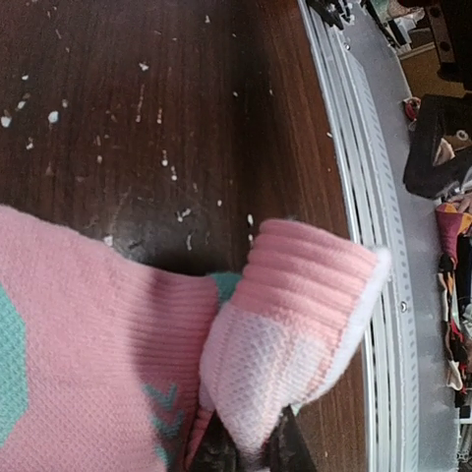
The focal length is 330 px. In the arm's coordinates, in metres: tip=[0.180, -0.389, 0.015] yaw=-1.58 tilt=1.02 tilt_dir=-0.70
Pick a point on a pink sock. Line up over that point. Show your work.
Pink sock: at (286, 334)
Going straight down, the gripper lands at: (212, 408)
Error right in the picture ≈ -0.011 m, ignoring height (the point only appears right of the landing spot because of the viewpoint)
Error up in the picture ≈ 0.026 m
Picture right, in the arm's axes = (cos(yaw), sin(yaw)) = (cos(-1.58), sin(-1.58)) = (-0.009, -1.000)
Picture up, in the arm's axes = (-sin(yaw), cos(yaw)) = (1.000, -0.009)
Move = error right × picture right + error up × picture up = -0.011 × (-0.009, -1.000) + 0.026 × (1.000, -0.009) = (0.026, 0.011) m
New position = tip + move = (0.180, -0.389) + (0.026, 0.011) = (0.206, -0.378) m
Length of the move = √(0.026² + 0.011²) = 0.028 m
Already lined up (within 0.02 m)? 0.028 ≥ 0.02, so no
